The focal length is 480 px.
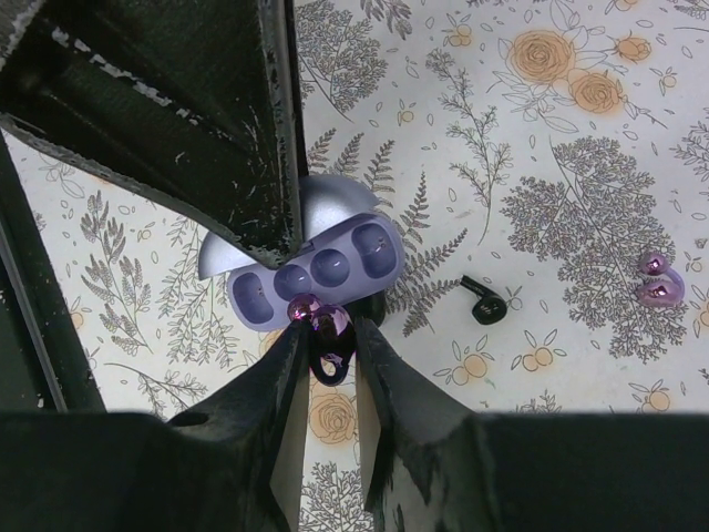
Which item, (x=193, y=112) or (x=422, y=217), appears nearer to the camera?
(x=193, y=112)

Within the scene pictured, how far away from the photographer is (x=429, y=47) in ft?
1.029

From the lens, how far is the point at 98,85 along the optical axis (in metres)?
0.098

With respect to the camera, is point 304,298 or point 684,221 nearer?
point 304,298

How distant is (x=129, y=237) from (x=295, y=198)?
0.212 meters

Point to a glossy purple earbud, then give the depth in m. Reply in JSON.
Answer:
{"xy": [326, 324], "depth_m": 0.140}

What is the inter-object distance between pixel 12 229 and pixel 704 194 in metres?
0.425

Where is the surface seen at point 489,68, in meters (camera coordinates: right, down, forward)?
(0.085, -0.125, 0.307)

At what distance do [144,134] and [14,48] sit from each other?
0.030 metres

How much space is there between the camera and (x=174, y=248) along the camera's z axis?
29.1cm

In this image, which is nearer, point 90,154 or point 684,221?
point 90,154

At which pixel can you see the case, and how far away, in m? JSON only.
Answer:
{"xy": [348, 249], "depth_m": 0.158}

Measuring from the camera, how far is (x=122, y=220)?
298 millimetres

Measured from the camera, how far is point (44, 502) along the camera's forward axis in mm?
29

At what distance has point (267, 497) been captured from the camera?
61mm

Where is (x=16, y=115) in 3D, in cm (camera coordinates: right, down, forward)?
(-6.6, -2.9, 9.1)

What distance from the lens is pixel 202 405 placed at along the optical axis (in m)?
0.080

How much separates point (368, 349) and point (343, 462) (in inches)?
6.49

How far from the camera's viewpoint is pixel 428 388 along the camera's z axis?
0.299 feet
